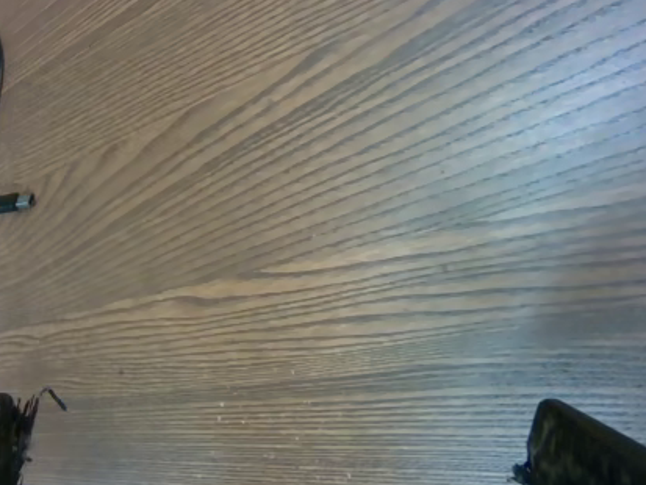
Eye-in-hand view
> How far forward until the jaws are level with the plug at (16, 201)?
Approx. 34.1 cm
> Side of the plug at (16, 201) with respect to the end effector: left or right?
Left
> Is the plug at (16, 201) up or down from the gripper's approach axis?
Down
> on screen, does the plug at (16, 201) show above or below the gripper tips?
Above
